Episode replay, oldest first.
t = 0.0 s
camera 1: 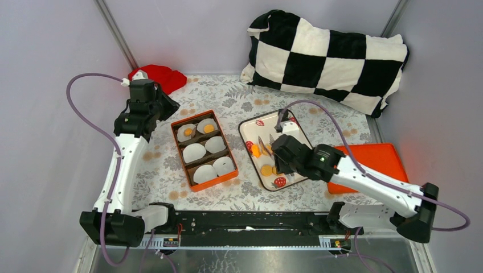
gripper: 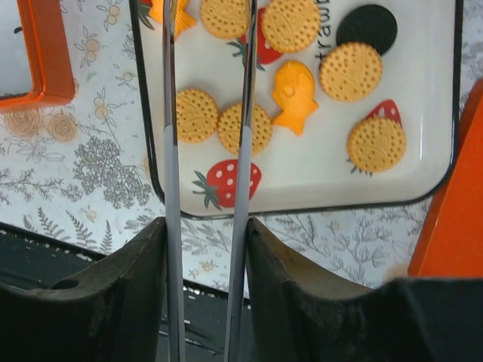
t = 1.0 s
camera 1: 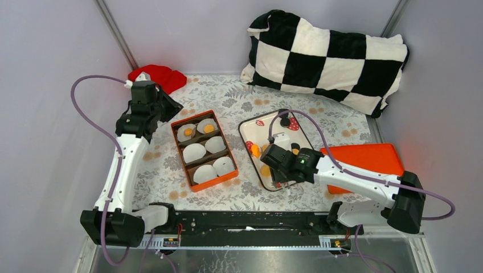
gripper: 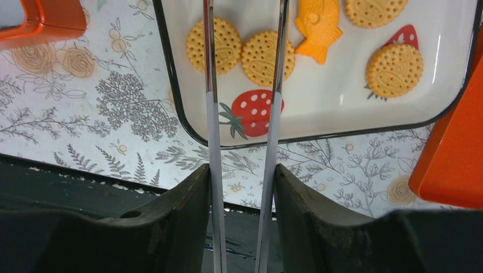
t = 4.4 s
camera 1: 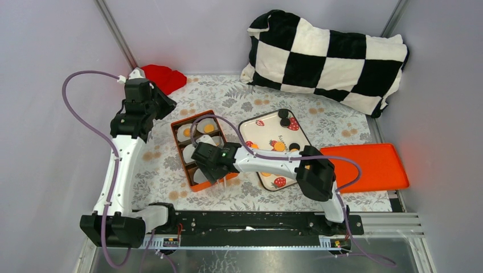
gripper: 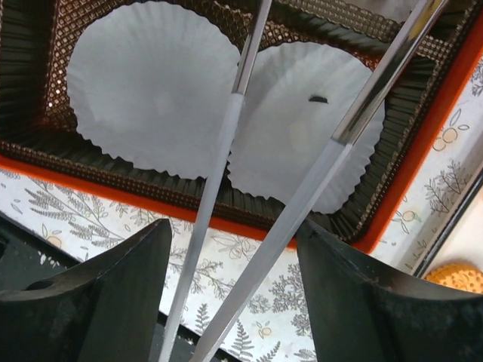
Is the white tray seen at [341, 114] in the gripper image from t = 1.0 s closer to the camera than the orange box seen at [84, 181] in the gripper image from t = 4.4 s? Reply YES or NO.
NO
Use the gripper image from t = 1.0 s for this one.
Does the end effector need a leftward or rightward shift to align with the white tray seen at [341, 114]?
right
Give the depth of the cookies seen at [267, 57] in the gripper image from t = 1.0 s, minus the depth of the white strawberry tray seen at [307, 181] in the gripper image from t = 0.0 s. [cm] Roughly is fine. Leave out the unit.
-9
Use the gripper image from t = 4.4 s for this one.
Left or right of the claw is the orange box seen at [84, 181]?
left
